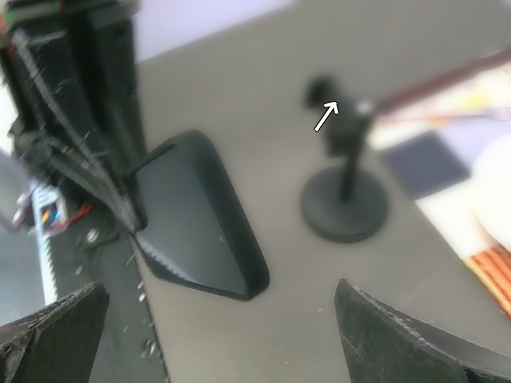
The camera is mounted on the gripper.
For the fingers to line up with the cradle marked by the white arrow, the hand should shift 9.8 centimeters right.
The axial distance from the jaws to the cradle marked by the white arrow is 23.5 centimeters.
